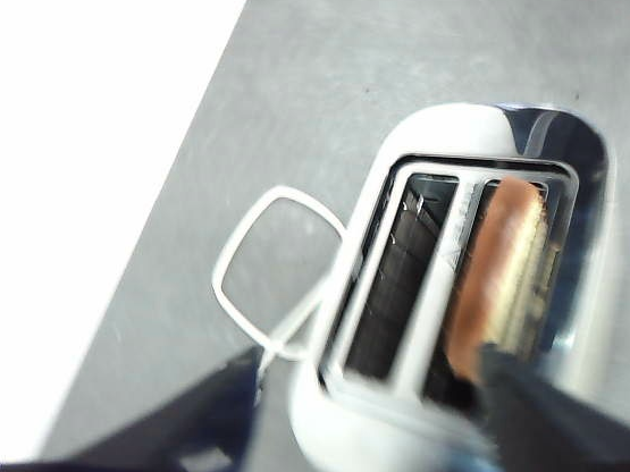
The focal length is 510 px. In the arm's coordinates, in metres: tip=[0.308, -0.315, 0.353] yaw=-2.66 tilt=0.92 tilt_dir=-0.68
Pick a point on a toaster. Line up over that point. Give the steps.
Toaster: at (451, 438)
Spot straight below the gripper: (574, 461)
Error right in the picture: about 0.031 m, after correcting for the viewing angle (in raw pixels, the point is left of the landing spot)
Error up in the picture: about -0.024 m, after correcting for the viewing angle (in raw pixels, the point is above the landing spot)
Picture right, in the arm's axes = (cos(yaw), sin(yaw)) = (cos(-2.66), sin(-2.66)) = (-0.886, -0.463)
Picture up, in the arm's axes = (-sin(yaw), cos(yaw)) = (0.463, -0.886)
Move = error right * picture right + error up * picture up = 0.031 * (-0.886, -0.463) + (-0.024) * (0.463, -0.886) = (-0.039, 0.007) m
New position = tip + move = (0.308, -0.315) + (-0.039, 0.007) = (0.269, -0.308) m
Length of the move = sqrt((-0.039)^2 + 0.007^2) = 0.040 m
Lined up to begin with (within 0.02 m)? 0.040 >= 0.02, so no
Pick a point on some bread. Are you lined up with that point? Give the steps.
Bread: at (497, 272)
Spot straight below the gripper: (574, 461)
Error right in the picture: about 0.011 m, after correcting for the viewing angle (in raw pixels, the point is left of the landing spot)
Error up in the picture: about 0.067 m
Picture right, in the arm's axes = (cos(yaw), sin(yaw)) = (cos(-2.66), sin(-2.66)) = (-0.886, -0.463)
Picture up, in the arm's axes = (-sin(yaw), cos(yaw)) = (0.463, -0.886)
Move = error right * picture right + error up * picture up = 0.011 * (-0.886, -0.463) + 0.067 * (0.463, -0.886) = (0.021, -0.064) m
New position = tip + move = (0.308, -0.315) + (0.021, -0.064) = (0.329, -0.379) m
Length of the move = sqrt(0.021^2 + (-0.064)^2) = 0.067 m
Lined up (within 0.02 m)? 0.067 >= 0.02, so no
